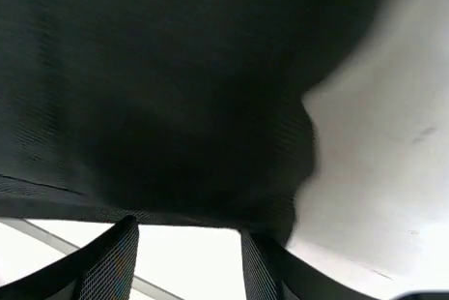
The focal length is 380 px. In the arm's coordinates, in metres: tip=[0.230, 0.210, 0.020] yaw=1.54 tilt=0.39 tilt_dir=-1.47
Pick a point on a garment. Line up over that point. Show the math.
Garment: at (80, 81)
Where the gripper would land: (194, 211)
Gap right in the image: about -0.033 m
Gap up in the image: about 0.059 m
Image right, in the arm's axes = (cos(yaw), sin(yaw)) = (cos(1.54), sin(1.54)) = (0.031, 1.000)
Image up, in the arm's axes = (-sin(yaw), cos(yaw)) = (-1.000, 0.031)
Move = gap right * image right + gap up * image up = -0.033 * (0.031, 1.000) + 0.059 * (-1.000, 0.031) = (-0.060, -0.031) m
New position = tip + move = (0.230, 0.210) + (-0.060, -0.031) = (0.170, 0.179) m
Length of the move = sqrt((-0.060)^2 + (-0.031)^2) = 0.068 m
Lined up to begin with (within 0.02 m)? 0.068 >= 0.02, so no
